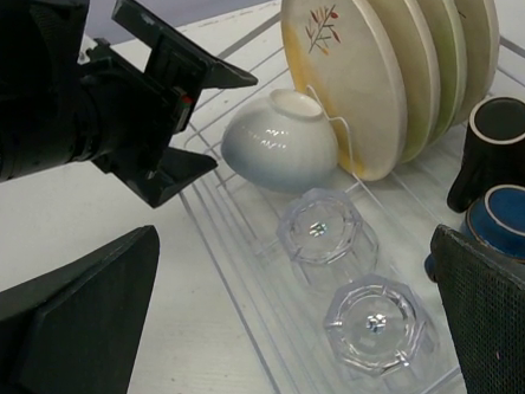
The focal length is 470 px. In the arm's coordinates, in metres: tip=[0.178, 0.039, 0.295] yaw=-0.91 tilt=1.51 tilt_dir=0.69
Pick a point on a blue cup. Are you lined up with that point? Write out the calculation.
Blue cup: pixel (511, 219)
Spot straight below the gripper: (404, 359)
Gap right in the image ≈ 0.086 m
Gap up in the image ≈ 0.089 m
Image right, in the arm's axes = (cos(yaw), sin(yaw)) = (cos(-0.91), sin(-0.91)) = (0.614, -0.790)
Image up, in the arm's axes = (-sin(yaw), cos(yaw)) = (0.790, 0.614)
Move = gap right × image right + gap up × image up = 0.086 × (0.614, -0.790) + 0.089 × (0.790, 0.614) = (0.123, -0.013) m
Target = tip + move = (0.178, 0.039) + (0.123, -0.013) = (0.301, 0.026) m
Length of the move = √(0.123² + (-0.013)²) = 0.124 m
Lined up (within 0.02 m)? 0.124 ≥ 0.02, so no
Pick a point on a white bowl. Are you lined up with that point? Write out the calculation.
White bowl: pixel (279, 144)
Spot straight below the gripper: (404, 359)
Gap right in the image ≈ -0.086 m
Gap up in the image ≈ 0.191 m
Image right, in the arm's axes = (cos(yaw), sin(yaw)) = (cos(-0.91), sin(-0.91)) = (0.614, -0.790)
Image up, in the arm's axes = (-sin(yaw), cos(yaw)) = (0.790, 0.614)
Move = gap right × image right + gap up × image up = -0.086 × (0.614, -0.790) + 0.191 × (0.790, 0.614) = (0.098, 0.185) m
Target = tip + move = (0.178, 0.039) + (0.098, 0.185) = (0.276, 0.224) m
Length of the move = √(0.098² + 0.185²) = 0.209 m
Lined up (within 0.02 m)? 0.209 ≥ 0.02, so no
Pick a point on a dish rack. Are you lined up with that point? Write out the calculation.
Dish rack: pixel (234, 213)
Spot straight below the gripper: (404, 359)
Gap right in the image ≈ -0.189 m
Gap up in the image ≈ 0.200 m
Image right, in the arm's axes = (cos(yaw), sin(yaw)) = (cos(-0.91), sin(-0.91)) = (0.614, -0.790)
Image up, in the arm's axes = (-sin(yaw), cos(yaw)) = (0.790, 0.614)
Move = gap right × image right + gap up × image up = -0.189 × (0.614, -0.790) + 0.200 × (0.790, 0.614) = (0.042, 0.272) m
Target = tip + move = (0.178, 0.039) + (0.042, 0.272) = (0.220, 0.311) m
Length of the move = √(0.042² + 0.272²) = 0.275 m
Lined up (within 0.02 m)? 0.275 ≥ 0.02, so no
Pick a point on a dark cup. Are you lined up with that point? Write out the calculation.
Dark cup: pixel (503, 141)
Spot straight below the gripper: (404, 359)
Gap right in the image ≈ 0.095 m
Gap up in the image ≈ 0.154 m
Image right, in the arm's axes = (cos(yaw), sin(yaw)) = (cos(-0.91), sin(-0.91)) = (0.614, -0.790)
Image up, in the arm's axes = (-sin(yaw), cos(yaw)) = (0.790, 0.614)
Move = gap right × image right + gap up × image up = 0.095 × (0.614, -0.790) + 0.154 × (0.790, 0.614) = (0.180, 0.020) m
Target = tip + move = (0.178, 0.039) + (0.180, 0.020) = (0.358, 0.059) m
Length of the move = √(0.180² + 0.020²) = 0.181 m
Lined up (within 0.02 m)? 0.181 ≥ 0.02, so no
